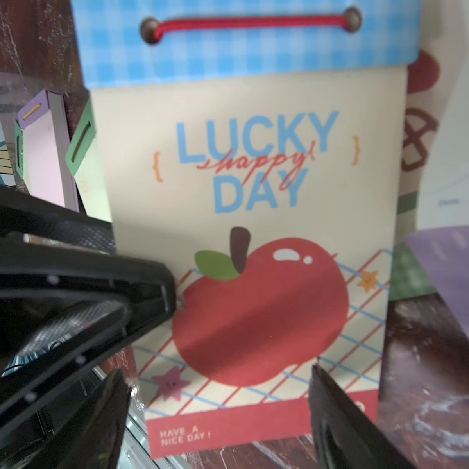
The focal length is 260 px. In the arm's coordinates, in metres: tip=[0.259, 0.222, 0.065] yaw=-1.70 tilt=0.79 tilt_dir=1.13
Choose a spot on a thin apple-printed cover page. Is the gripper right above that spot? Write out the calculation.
Thin apple-printed cover page: at (254, 162)
Where the gripper would land: (219, 378)
Gap right in the picture ≈ 0.008 m
Gap up in the picture ≈ 0.072 m
Picture right, in the arm's axes = (cos(yaw), sin(yaw)) = (cos(-1.70), sin(-1.70)) = (-0.129, -0.992)
Picture up, in the arm's axes = (-sin(yaw), cos(yaw)) = (0.992, -0.129)
Move = gap right × picture right + gap up × picture up = 0.008 × (-0.129, -0.992) + 0.072 × (0.992, -0.129) = (0.070, -0.017) m
New position = tip + move = (0.259, 0.222) + (0.070, -0.017) = (0.329, 0.205) m
Length of the move = √(0.070² + (-0.017)²) = 0.072 m
Lined up (within 0.02 m)? 0.072 ≥ 0.02, so no
